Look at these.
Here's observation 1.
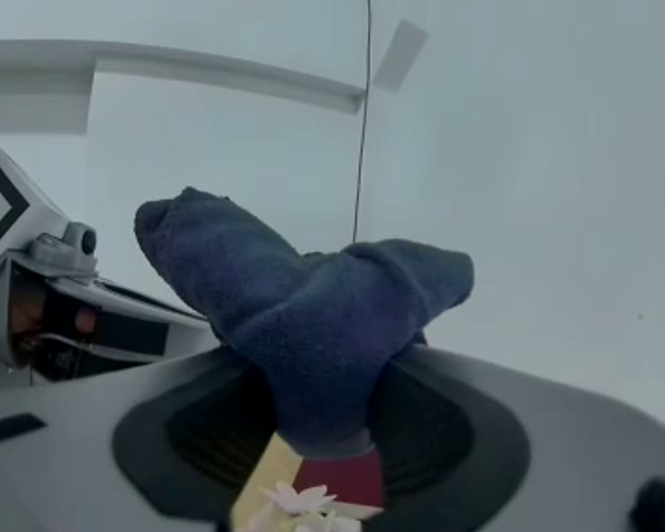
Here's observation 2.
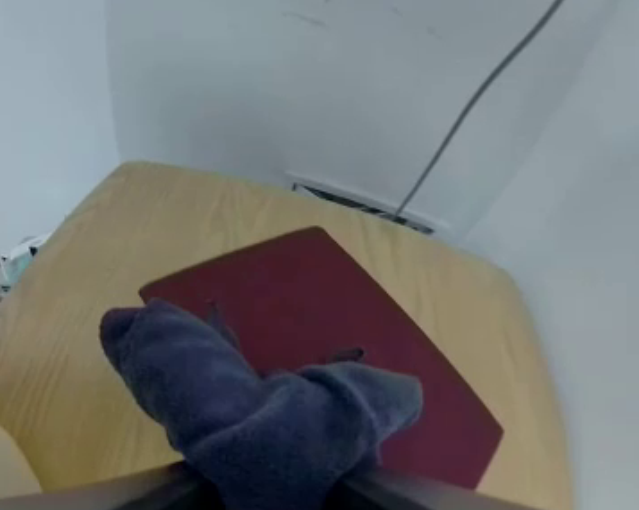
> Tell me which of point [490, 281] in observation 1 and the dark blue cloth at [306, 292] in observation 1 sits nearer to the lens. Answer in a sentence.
Between point [490, 281] in observation 1 and the dark blue cloth at [306, 292] in observation 1, the one that comes first in depth is the dark blue cloth at [306, 292] in observation 1.
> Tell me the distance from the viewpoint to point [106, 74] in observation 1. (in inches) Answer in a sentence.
Point [106, 74] in observation 1 appears at a camera distance of 15.5 inches.
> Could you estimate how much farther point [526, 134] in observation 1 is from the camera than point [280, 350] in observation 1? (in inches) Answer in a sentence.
Point [526, 134] in observation 1 is farther from the camera than point [280, 350] in observation 1 by 14.9 inches.
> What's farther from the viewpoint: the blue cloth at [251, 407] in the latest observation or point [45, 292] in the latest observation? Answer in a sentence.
When the blue cloth at [251, 407] in the latest observation and point [45, 292] in the latest observation are compared by camera distance, the farther is point [45, 292] in the latest observation.
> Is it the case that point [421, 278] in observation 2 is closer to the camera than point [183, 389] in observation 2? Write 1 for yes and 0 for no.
0
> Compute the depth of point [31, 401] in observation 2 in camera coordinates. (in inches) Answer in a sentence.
Point [31, 401] in observation 2 lies at roughly 3.8 inches from the camera.
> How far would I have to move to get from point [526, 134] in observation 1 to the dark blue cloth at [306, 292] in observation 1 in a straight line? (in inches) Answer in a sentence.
The estimated distance from the dark blue cloth at [306, 292] in observation 1 to point [526, 134] in observation 1 is 23.9 inches.
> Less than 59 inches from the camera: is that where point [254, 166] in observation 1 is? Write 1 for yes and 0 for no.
1
